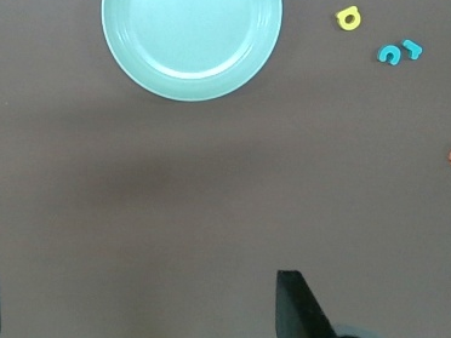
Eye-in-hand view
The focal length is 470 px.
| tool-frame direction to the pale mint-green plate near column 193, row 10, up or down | up |
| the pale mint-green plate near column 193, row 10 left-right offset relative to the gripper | 4 centimetres right |
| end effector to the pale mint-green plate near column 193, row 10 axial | 38 centimetres |
